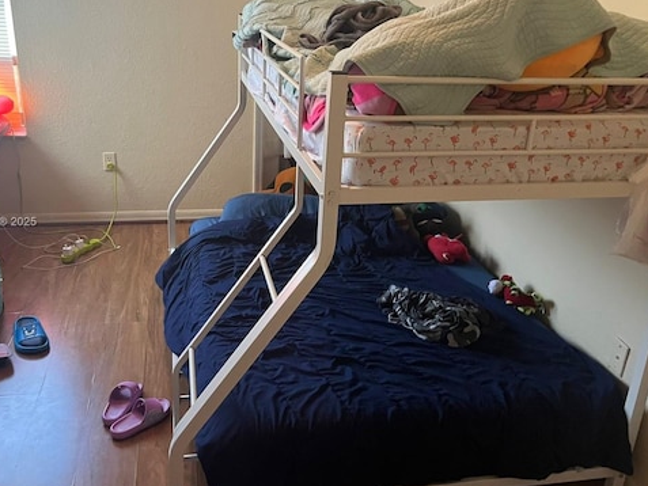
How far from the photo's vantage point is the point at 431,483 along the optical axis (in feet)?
5.92

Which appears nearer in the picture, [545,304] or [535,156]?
[535,156]

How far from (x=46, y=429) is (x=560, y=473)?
1.55 m

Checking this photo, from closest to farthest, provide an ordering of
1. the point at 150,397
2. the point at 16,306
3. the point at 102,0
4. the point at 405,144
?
the point at 405,144, the point at 150,397, the point at 16,306, the point at 102,0

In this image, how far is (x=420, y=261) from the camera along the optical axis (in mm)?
2699

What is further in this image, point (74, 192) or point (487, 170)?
point (74, 192)

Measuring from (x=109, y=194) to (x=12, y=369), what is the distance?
156 centimetres

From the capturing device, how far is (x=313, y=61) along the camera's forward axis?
1.72m

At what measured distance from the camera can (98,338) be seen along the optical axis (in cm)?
261

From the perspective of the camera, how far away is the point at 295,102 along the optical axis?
1.82 m

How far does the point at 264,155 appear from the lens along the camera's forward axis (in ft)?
12.2

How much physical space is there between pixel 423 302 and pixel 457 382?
409mm

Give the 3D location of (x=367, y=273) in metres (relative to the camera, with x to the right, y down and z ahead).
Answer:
(0.17, 0.12, 2.57)

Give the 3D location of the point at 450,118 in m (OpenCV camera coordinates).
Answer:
(0.27, -0.27, 1.43)

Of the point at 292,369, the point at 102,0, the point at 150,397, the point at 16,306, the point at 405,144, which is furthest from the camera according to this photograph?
the point at 102,0

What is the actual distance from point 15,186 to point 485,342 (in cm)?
278

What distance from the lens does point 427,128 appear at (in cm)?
145

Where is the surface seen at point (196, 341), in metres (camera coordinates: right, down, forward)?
(-0.40, 0.31, 2.07)

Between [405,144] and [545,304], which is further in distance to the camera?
[545,304]

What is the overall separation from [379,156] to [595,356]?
109 cm

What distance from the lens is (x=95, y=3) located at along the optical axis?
3.38 m

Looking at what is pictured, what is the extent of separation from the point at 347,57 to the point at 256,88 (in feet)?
3.70

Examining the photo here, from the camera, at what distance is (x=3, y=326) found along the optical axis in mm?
2655
